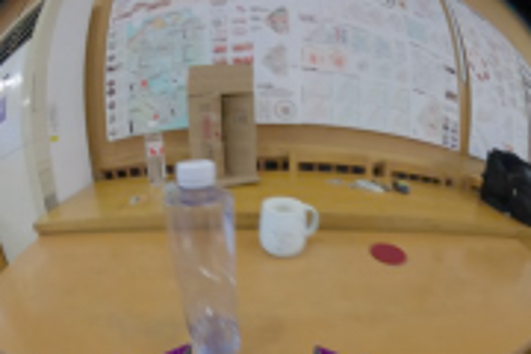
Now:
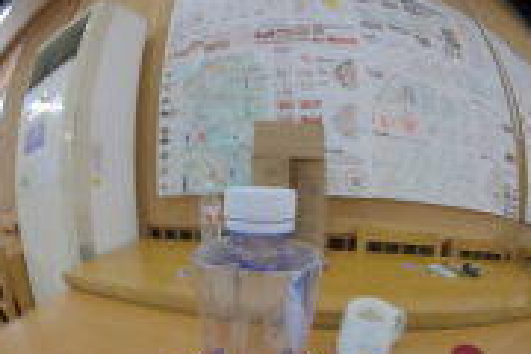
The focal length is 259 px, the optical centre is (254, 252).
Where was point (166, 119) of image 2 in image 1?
[112, 73]
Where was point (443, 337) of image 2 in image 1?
[364, 237]
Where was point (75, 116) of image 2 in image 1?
[33, 85]
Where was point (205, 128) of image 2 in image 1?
[147, 76]
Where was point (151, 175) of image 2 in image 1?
[101, 124]
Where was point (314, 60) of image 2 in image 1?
[248, 9]
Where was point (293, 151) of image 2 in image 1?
[224, 88]
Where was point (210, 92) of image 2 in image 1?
[152, 45]
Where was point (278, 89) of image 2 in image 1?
[213, 37]
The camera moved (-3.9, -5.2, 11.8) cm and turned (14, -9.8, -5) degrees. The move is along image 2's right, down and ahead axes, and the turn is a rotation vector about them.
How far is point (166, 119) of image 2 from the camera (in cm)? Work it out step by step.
Match in image 1: (112, 73)
Lens distortion: too large to triangulate
Depth by eye ≈ 93.1 cm
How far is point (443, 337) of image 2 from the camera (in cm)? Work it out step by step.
Match in image 1: (364, 237)
Lens distortion: too large to triangulate
Depth by eye ≈ 40.5 cm
